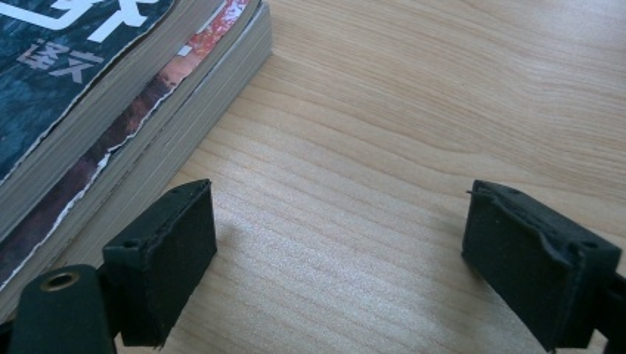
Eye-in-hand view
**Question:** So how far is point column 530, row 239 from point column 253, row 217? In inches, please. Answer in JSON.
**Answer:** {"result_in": 3.0}

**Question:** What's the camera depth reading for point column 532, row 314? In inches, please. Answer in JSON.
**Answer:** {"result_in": 2.7}

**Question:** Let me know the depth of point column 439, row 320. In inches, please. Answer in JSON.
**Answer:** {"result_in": 3.6}

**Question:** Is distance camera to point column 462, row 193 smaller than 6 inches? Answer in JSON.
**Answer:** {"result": true}

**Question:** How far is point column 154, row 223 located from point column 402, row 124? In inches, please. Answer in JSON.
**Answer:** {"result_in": 3.8}

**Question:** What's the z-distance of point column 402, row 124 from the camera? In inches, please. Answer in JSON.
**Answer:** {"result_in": 5.0}

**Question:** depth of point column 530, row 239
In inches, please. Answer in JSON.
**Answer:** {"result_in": 2.6}

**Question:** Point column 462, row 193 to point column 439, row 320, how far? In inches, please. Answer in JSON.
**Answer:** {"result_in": 1.7}

